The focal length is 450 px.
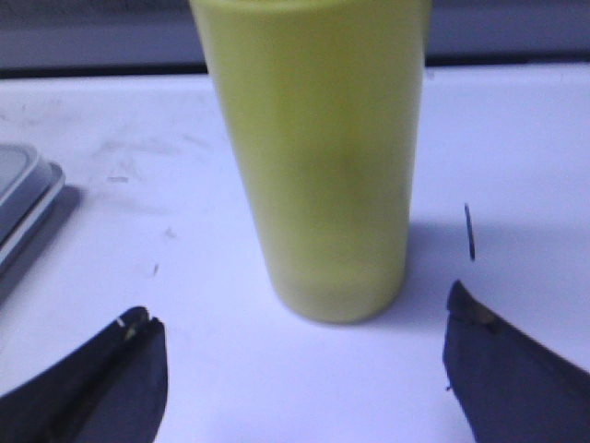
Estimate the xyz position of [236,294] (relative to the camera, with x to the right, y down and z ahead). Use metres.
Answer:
(-0.027, 0.040, 0.216)

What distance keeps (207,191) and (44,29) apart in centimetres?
22.5

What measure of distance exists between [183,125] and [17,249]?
0.137 metres

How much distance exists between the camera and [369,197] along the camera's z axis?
14.6 centimetres

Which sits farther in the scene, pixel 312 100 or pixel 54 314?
pixel 54 314

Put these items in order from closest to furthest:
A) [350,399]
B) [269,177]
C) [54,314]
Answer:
[269,177] → [350,399] → [54,314]

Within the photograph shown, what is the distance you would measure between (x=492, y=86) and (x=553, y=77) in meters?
0.041

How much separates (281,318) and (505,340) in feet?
0.415

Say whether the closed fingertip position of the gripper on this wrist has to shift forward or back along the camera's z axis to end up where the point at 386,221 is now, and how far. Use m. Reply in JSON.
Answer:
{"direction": "forward", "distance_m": 0.043}

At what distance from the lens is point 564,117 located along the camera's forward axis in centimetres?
28.3

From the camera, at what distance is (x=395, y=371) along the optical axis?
0.181 m

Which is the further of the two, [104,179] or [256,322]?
[104,179]

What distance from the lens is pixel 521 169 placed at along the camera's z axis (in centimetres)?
25.5

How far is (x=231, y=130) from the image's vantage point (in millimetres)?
142

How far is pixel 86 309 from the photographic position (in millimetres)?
220

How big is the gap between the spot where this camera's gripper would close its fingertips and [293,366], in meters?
0.078

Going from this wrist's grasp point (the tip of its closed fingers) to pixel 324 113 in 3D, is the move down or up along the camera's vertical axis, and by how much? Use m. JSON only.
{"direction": "up", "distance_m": 0.058}

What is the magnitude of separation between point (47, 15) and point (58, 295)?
24.1cm

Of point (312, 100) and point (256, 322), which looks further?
point (256, 322)

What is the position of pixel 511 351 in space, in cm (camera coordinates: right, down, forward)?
(4.1, 2.6, 8.5)

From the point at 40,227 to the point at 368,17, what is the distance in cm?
23.1

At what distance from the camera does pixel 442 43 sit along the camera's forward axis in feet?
1.096

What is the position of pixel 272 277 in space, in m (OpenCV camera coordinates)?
(-0.009, 0.030, 0.201)

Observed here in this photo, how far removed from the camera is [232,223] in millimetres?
250

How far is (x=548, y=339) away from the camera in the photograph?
0.184 metres

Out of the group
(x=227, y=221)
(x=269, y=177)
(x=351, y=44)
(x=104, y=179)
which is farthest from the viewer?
(x=104, y=179)

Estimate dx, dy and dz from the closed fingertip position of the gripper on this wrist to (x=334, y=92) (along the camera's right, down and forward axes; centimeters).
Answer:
(0.8, -6.2, 0.1)
